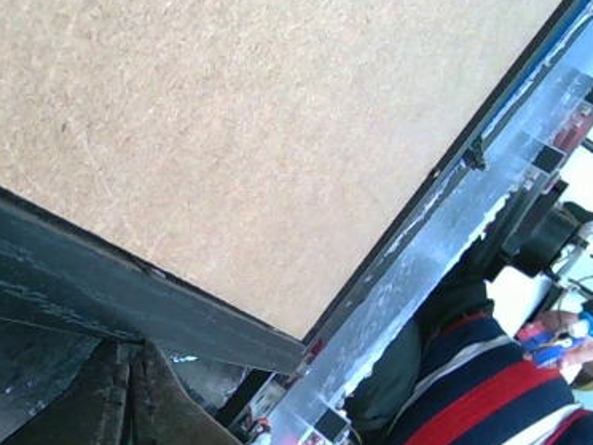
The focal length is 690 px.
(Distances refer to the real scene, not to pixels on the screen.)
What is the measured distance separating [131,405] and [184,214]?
4.8cm

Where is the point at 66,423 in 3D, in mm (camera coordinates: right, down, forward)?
(-31, 27, 88)

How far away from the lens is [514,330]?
1.327m

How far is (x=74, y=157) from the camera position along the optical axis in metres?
0.096

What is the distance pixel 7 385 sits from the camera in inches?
5.29

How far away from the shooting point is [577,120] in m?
1.001

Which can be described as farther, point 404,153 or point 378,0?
point 404,153

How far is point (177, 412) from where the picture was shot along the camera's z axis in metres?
0.096

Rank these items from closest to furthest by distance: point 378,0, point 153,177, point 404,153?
point 153,177 → point 378,0 → point 404,153

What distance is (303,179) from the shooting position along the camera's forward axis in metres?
0.188

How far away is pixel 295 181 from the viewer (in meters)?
0.183

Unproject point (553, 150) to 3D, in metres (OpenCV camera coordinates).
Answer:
(0.314, -0.088, 0.967)

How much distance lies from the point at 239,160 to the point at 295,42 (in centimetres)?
2.6

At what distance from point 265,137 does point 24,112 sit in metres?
0.074

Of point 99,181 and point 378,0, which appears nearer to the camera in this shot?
point 99,181

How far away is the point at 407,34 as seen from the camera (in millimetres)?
189

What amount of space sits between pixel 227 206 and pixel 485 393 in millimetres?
1091

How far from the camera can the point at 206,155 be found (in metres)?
0.132

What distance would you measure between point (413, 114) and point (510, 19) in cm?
6.0

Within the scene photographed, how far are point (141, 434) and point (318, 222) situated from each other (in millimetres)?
142

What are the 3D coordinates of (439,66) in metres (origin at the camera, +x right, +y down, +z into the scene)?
(0.043, -0.049, 0.235)

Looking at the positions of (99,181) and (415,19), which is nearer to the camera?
(99,181)

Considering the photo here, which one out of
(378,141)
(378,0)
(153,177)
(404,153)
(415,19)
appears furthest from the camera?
(404,153)
